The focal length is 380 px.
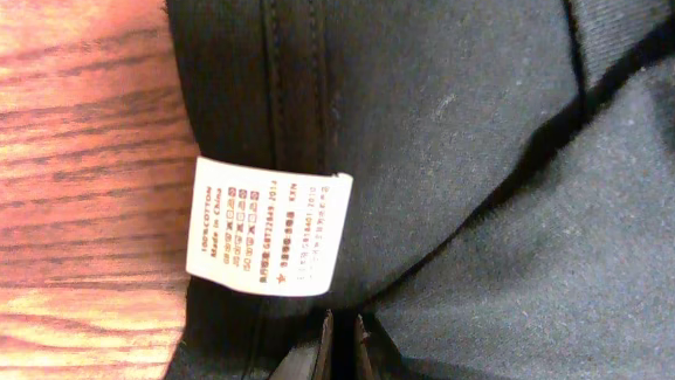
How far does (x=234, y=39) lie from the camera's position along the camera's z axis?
74 millimetres

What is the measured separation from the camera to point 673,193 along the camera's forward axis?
85 mm

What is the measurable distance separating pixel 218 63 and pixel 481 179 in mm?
61

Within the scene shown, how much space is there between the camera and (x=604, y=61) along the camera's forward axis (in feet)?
0.255

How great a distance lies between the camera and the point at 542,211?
0.279 feet

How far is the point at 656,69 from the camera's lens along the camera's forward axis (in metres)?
0.077

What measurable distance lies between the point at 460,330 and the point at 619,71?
2.65 inches

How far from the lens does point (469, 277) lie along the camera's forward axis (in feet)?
0.285

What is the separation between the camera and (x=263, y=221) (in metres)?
0.076

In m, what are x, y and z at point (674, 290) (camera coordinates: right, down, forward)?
(0.083, 0.025, 0.091)

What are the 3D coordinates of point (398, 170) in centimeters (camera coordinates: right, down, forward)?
(1.3, -0.4, 8.3)

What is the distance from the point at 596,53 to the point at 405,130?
0.139 ft

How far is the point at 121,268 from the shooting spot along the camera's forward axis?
3.48 inches

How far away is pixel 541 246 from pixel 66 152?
106mm

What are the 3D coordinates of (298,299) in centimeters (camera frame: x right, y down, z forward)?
(-0.9, 2.6, 8.9)

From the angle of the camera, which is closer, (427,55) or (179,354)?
(427,55)

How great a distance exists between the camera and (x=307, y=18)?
7.3 cm

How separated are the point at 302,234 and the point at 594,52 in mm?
71

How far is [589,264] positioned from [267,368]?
0.270ft
